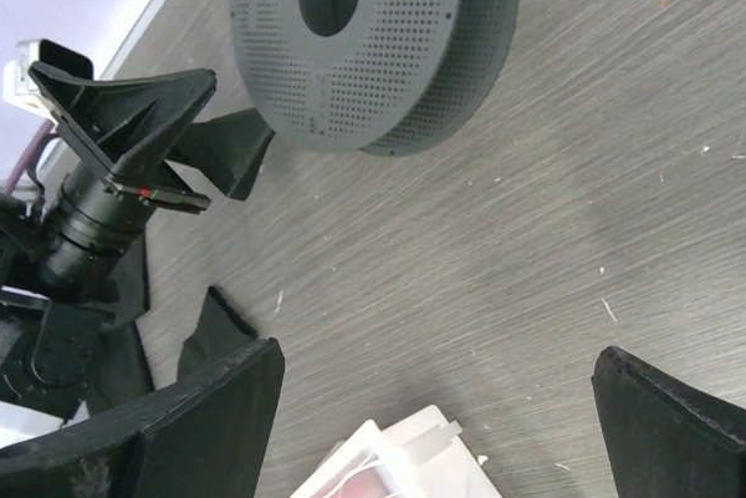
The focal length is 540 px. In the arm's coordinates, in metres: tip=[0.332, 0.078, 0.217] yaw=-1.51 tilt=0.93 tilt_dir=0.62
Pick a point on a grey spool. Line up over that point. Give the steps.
Grey spool: at (369, 79)
Where the gripper would land: (642, 284)
Offset right in the image ≈ -0.145 m
Offset up in the image ≈ 0.122 m
Image right, in the arm's axes = (cos(yaw), sin(yaw)) = (cos(-1.51), sin(-1.51)) = (0.061, -0.998)
Image up, in the arm's axes = (-sin(yaw), cos(yaw)) = (0.998, 0.061)
Move = offset right · image right + offset up · image up = -0.145 · (0.061, -0.998) + 0.122 · (0.998, 0.061) = (0.113, 0.152) m
New position = tip + move = (0.332, 0.078) + (0.113, 0.152) = (0.445, 0.230) m
Distance to move = √(0.113² + 0.152²) = 0.189 m
Lined up before moving (within 0.02 m)? 0.189 ≥ 0.02, so no
